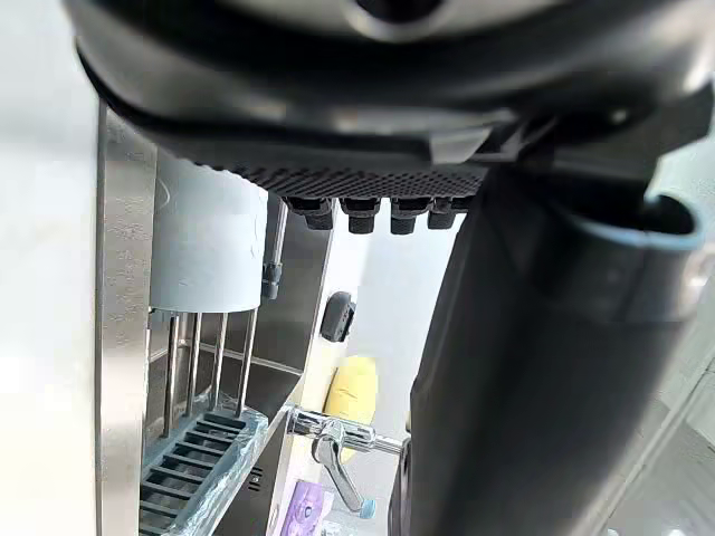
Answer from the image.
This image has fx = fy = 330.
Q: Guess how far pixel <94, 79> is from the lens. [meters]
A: Its depth is about 0.052 m.
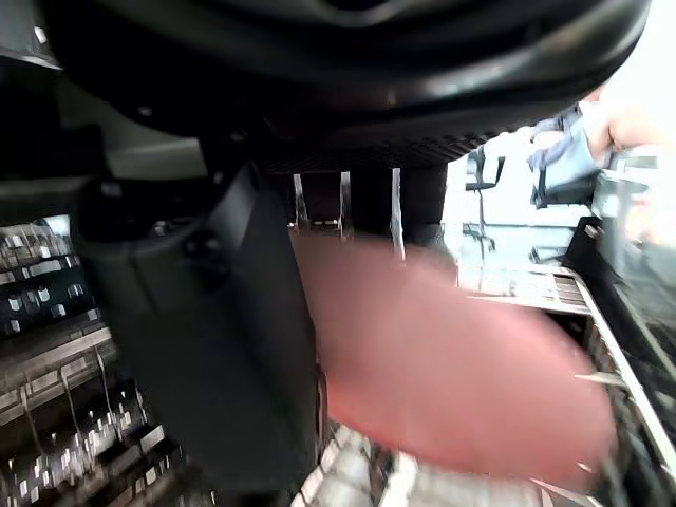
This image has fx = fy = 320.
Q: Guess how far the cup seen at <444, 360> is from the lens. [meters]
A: Its depth is about 0.092 m.
